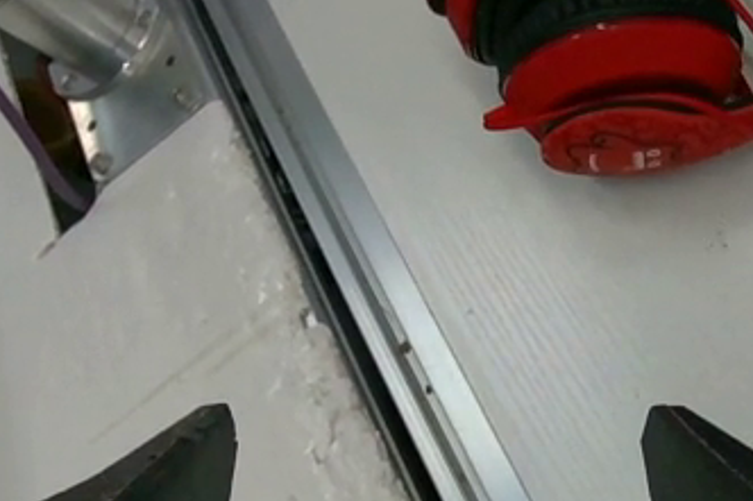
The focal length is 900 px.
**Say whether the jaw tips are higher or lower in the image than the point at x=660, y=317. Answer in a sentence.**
In the image, the jaw tips appear lower than the point at x=660, y=317.

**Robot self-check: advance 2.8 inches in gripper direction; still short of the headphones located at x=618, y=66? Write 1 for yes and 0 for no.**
1

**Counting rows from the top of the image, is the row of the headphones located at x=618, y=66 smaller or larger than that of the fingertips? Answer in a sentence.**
The row number is smaller for the headphones located at x=618, y=66.

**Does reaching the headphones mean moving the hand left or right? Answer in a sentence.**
Pretty sure it's right.

